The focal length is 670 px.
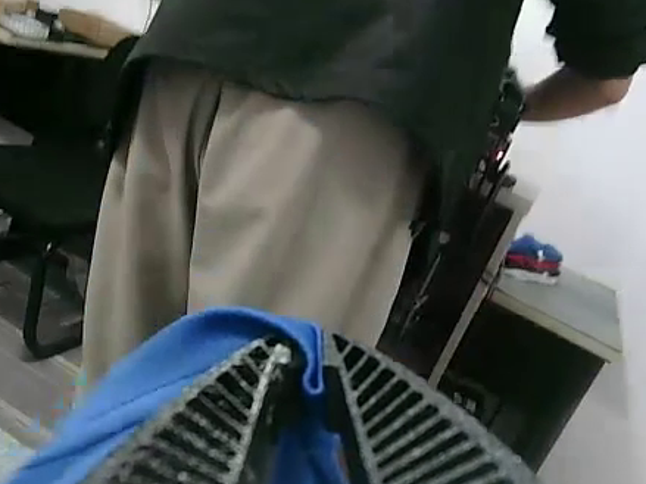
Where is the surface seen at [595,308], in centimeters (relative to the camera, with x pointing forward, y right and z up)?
(139.5, 57.9, -14.1)

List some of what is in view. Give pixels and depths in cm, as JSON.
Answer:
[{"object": "low dark cabinet", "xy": [570, 311], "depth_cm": 131.1}]

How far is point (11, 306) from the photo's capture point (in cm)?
170.4

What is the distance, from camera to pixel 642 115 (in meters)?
1.507

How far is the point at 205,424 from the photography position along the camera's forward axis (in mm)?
99

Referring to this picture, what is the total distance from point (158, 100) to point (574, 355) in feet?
3.069

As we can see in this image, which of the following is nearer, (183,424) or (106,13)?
(183,424)

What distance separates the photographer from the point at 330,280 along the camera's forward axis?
0.557 meters

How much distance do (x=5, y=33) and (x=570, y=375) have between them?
1.623m

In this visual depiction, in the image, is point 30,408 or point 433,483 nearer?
point 433,483

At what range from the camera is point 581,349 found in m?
1.215

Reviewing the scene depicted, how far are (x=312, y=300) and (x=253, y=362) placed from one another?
44.4 cm

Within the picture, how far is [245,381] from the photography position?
0.113 metres

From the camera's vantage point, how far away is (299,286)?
56.0cm

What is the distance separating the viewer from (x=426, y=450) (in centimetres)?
9.5

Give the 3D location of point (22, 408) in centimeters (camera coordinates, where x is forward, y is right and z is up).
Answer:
(142.2, -61.6, -34.2)

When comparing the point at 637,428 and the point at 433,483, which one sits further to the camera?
the point at 637,428

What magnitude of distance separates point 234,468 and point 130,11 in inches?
90.49
